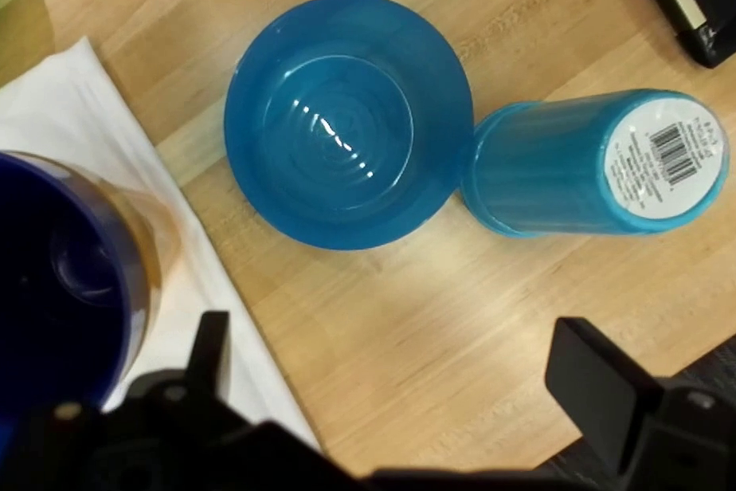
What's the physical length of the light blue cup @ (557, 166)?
11.1 cm
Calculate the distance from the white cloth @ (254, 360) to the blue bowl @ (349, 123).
14.6 cm
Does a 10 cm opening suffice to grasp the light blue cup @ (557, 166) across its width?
Yep
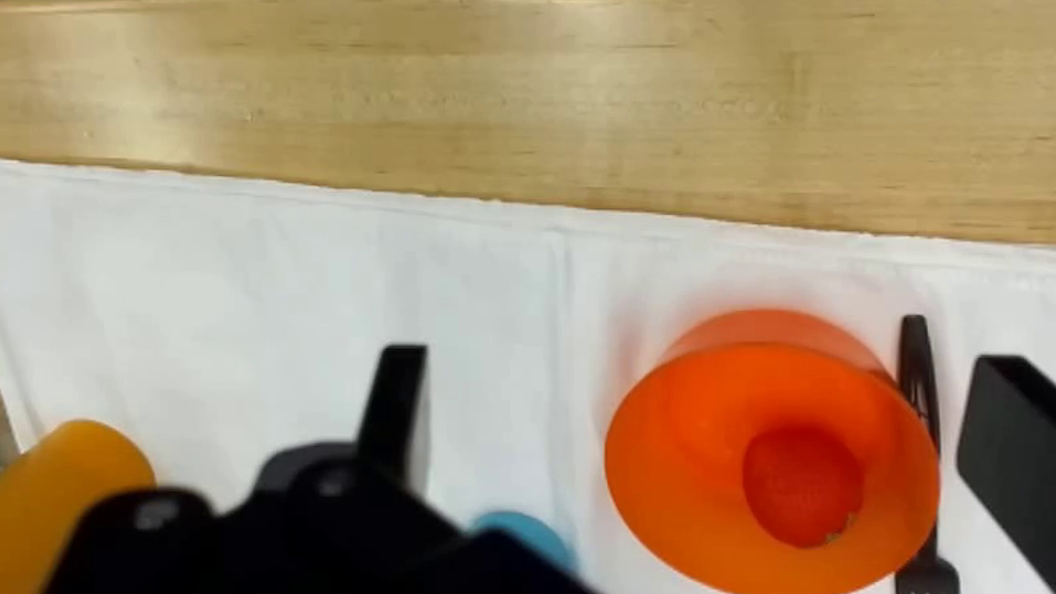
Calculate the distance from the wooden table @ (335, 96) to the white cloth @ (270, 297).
10.6 cm
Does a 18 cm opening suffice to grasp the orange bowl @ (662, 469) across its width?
Yep
